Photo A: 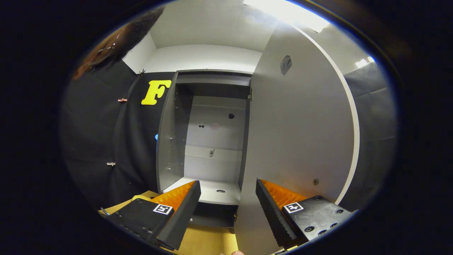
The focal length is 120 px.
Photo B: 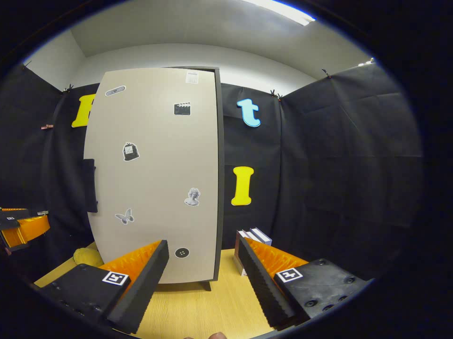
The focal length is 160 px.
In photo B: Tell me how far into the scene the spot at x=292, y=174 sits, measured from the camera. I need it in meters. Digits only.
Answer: 1.090
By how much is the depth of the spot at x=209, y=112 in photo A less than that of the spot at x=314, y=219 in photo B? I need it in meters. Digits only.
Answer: 0.114
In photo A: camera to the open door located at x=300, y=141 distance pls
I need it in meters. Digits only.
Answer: 0.116
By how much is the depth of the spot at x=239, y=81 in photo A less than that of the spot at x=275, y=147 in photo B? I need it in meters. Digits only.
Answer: 0.737
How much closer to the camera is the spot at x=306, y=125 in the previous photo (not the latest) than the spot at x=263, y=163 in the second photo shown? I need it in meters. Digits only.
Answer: 1.038
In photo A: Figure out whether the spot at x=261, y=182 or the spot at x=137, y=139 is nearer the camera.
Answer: spot at x=261, y=182
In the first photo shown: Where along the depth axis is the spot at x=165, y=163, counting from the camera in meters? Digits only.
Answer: 0.421
